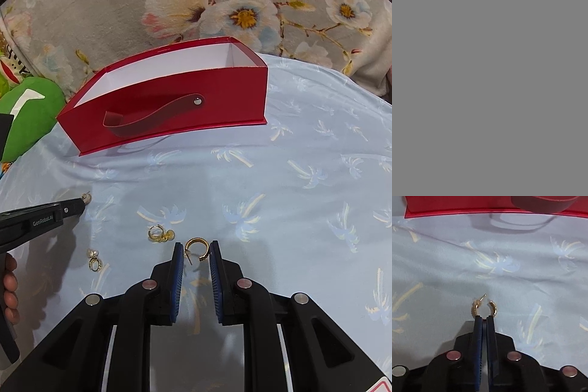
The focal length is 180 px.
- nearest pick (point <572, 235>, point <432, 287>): point <432, 287>
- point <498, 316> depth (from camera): 13.8 cm
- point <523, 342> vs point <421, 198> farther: point <421, 198>
